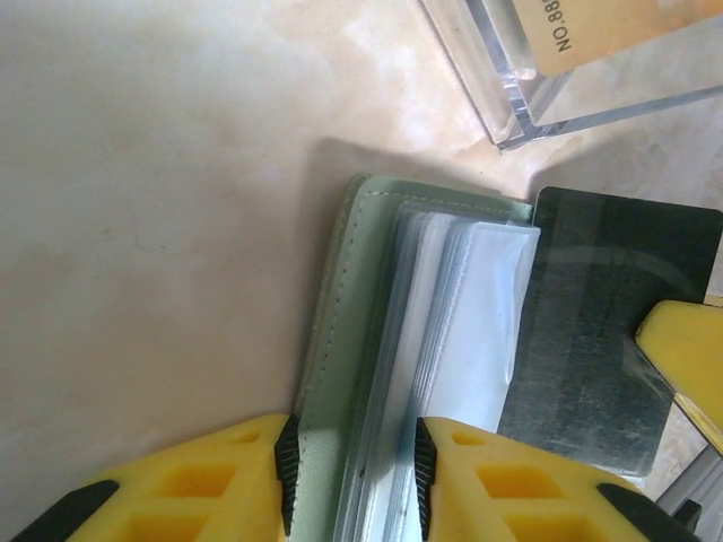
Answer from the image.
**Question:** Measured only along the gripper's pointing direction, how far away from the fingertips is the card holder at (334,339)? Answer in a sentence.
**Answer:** Projected onto the approach axis, the distance from the fingertips to the card holder at (334,339) comes to 0.7 cm.

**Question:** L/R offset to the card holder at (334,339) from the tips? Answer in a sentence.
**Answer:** The lateral offset of the card holder at (334,339) from the gripper fingertips is 0.5 cm to the left.

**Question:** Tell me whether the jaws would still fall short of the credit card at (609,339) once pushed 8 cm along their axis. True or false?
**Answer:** false

